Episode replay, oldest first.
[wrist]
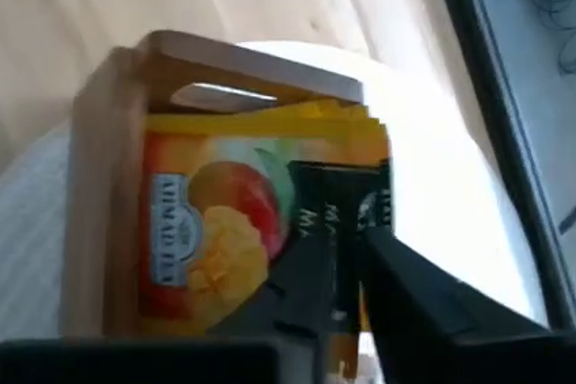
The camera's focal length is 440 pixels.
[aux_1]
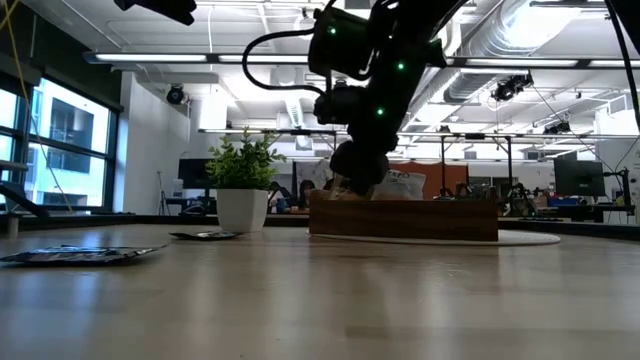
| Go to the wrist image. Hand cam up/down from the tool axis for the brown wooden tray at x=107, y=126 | up |
